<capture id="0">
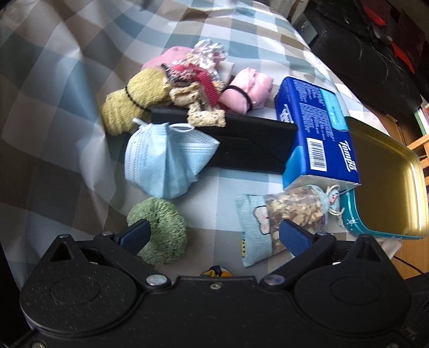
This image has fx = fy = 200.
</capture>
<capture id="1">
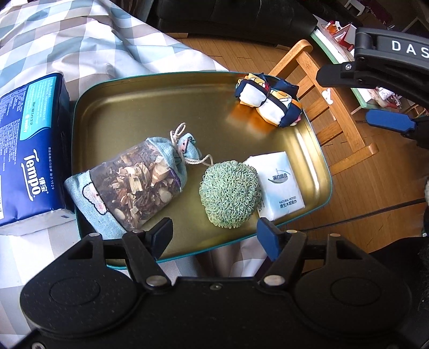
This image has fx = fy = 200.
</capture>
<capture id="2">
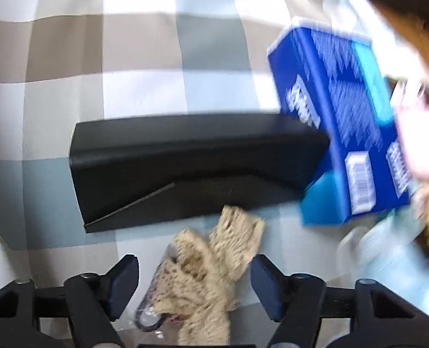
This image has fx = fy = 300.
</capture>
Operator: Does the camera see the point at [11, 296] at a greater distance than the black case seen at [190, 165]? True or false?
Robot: false
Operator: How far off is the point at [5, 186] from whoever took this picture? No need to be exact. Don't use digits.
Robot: seventeen centimetres
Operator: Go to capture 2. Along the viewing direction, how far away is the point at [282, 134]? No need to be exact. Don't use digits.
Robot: eighteen centimetres
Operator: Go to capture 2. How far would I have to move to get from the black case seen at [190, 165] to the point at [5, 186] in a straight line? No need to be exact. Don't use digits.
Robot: thirteen centimetres
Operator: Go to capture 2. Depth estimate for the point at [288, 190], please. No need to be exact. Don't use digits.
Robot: twenty-one centimetres
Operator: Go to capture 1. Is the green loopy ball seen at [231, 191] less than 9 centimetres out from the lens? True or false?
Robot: false
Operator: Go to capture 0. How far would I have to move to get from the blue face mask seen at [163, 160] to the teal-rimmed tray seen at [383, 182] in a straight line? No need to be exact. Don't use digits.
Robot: thirty-nine centimetres
